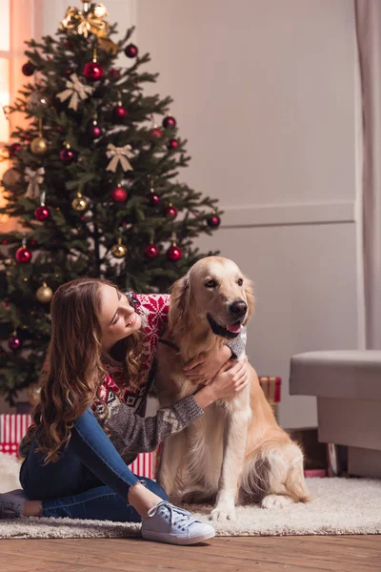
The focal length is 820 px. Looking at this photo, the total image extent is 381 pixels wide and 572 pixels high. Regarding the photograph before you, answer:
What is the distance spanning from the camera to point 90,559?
1827mm

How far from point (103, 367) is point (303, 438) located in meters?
1.58

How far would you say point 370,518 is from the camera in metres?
2.28

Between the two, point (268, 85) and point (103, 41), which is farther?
point (268, 85)

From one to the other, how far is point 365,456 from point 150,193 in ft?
4.78

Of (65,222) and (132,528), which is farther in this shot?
(65,222)

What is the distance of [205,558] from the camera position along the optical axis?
1843 millimetres

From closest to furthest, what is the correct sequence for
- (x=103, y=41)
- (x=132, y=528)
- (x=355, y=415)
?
1. (x=132, y=528)
2. (x=355, y=415)
3. (x=103, y=41)

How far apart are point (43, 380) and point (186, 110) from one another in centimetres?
306

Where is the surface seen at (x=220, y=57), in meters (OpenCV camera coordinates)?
(0.18, -1.35, 4.84)

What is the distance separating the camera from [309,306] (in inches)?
177

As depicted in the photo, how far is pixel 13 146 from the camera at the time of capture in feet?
12.2

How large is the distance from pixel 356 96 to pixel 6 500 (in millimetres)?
3005

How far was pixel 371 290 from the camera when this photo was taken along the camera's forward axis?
4.28 metres

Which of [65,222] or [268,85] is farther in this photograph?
[268,85]

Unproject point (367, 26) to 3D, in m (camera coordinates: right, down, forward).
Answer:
(0.93, -1.36, 4.30)

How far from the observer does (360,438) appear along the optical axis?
3.17m

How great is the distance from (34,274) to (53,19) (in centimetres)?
170

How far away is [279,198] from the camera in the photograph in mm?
4621

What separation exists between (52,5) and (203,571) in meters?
3.57

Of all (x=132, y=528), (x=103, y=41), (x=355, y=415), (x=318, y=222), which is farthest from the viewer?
(x=318, y=222)

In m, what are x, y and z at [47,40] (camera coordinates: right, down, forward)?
(-0.65, -1.11, 3.69)

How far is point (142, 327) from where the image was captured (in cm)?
244
